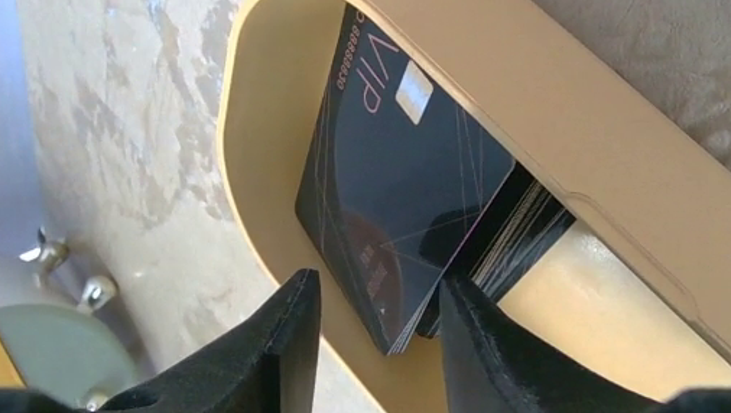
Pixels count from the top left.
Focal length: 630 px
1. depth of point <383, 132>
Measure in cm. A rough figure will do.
roughly 15 cm
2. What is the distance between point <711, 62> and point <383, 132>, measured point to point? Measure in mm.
roughly 70 mm
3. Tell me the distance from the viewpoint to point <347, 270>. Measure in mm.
roughly 180 mm
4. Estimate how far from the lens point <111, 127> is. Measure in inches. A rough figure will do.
roughly 15 in
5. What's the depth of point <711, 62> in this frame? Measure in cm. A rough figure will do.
roughly 11 cm
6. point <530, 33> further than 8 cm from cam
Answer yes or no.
yes
